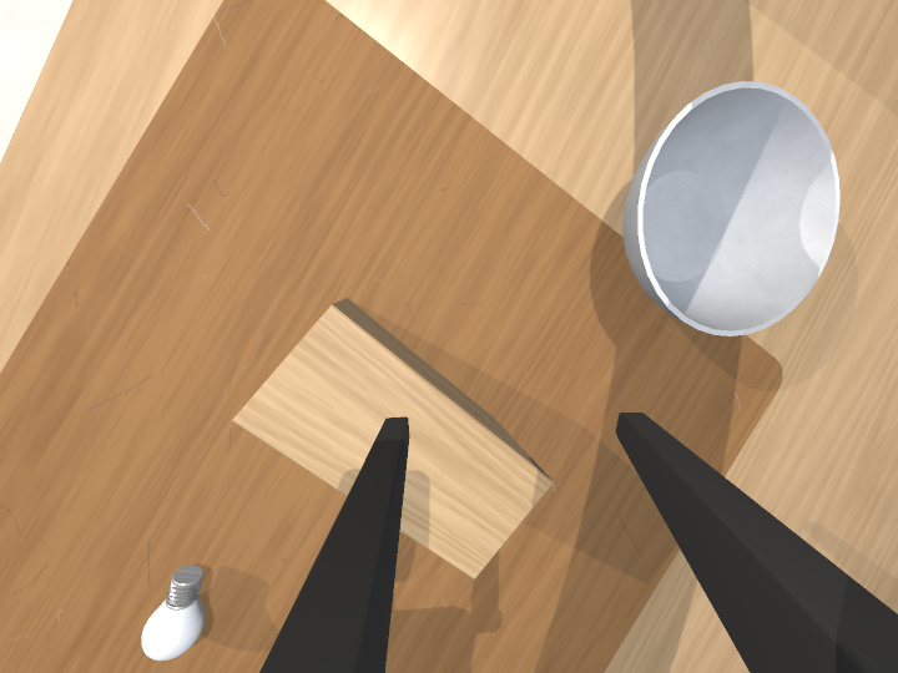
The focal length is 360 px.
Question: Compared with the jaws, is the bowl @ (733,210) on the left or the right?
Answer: right

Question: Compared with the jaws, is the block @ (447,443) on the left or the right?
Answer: left

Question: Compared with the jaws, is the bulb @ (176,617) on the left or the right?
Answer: left

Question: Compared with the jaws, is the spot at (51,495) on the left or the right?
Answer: left

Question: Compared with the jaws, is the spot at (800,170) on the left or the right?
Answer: right

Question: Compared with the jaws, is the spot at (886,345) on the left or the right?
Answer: right

